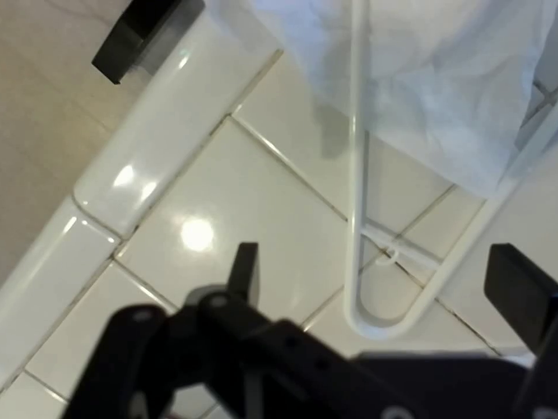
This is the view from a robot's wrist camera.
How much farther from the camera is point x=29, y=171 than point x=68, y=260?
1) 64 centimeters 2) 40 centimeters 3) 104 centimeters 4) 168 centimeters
3)
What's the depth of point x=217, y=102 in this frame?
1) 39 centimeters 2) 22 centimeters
2)
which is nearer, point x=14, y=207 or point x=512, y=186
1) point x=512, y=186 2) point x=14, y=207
1)
